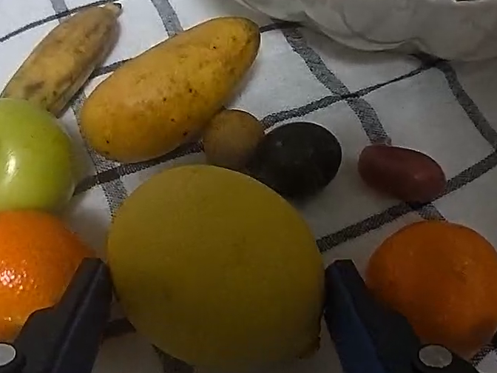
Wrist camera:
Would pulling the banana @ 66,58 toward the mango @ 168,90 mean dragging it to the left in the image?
No
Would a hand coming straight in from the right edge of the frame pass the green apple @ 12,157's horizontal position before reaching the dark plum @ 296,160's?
No
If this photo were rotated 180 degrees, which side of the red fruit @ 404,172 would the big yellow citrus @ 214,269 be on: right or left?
Right
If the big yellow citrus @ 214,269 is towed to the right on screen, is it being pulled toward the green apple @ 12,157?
No
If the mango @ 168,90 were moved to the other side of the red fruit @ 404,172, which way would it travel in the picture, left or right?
Right
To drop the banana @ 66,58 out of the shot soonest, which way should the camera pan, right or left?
Right
